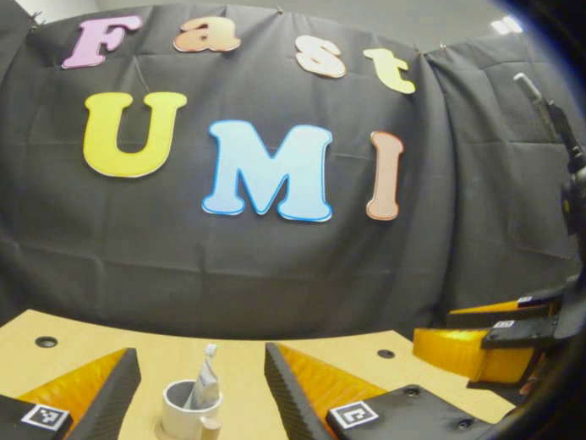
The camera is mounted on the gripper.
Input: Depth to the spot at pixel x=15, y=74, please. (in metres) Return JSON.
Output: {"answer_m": 0.479}
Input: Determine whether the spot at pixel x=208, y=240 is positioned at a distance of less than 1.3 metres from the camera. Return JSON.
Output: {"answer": true}
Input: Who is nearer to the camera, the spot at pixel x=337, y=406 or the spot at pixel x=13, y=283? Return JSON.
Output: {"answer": "spot at pixel x=337, y=406"}
